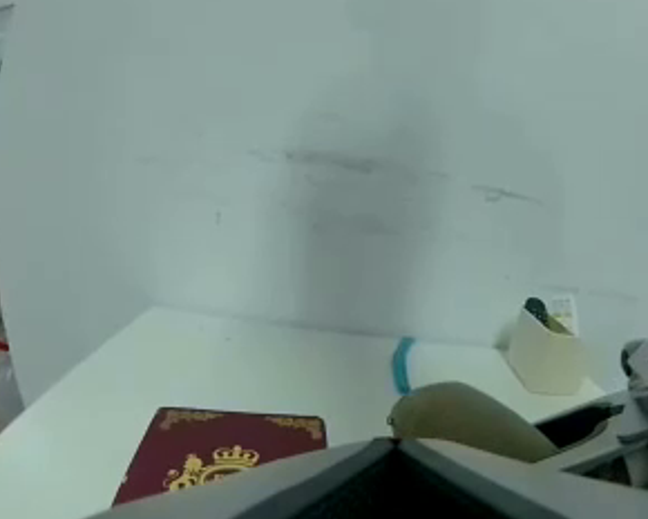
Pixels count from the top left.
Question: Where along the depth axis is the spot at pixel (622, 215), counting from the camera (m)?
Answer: 0.483 m

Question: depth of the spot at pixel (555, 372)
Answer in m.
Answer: 0.405 m

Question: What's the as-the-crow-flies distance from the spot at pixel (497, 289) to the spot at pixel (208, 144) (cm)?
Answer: 53.4 cm

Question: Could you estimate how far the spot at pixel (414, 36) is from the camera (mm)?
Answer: 457 mm

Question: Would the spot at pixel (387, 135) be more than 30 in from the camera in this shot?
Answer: no

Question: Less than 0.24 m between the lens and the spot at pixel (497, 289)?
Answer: no

